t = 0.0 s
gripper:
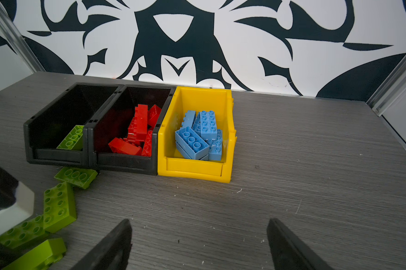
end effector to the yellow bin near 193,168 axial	140 mm
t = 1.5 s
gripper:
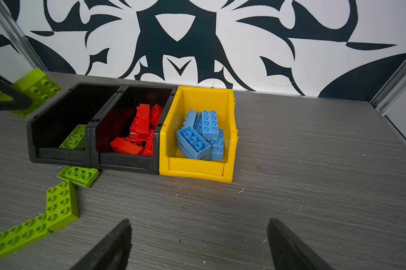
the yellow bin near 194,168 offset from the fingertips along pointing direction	141 mm
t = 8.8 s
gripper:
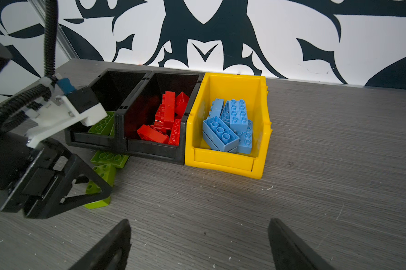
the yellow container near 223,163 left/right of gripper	right
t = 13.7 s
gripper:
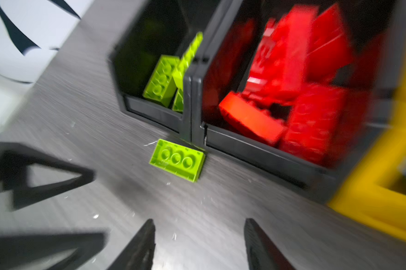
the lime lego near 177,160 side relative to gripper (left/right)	left
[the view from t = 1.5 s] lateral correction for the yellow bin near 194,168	left by 8 mm
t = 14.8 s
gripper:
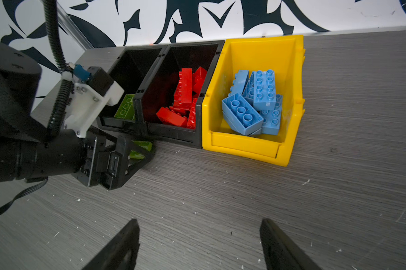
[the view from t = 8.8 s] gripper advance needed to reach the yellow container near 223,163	134 mm
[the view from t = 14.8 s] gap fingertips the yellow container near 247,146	133 mm
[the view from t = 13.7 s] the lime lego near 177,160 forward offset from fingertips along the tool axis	90 mm
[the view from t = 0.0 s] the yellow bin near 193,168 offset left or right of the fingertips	left by 11 mm
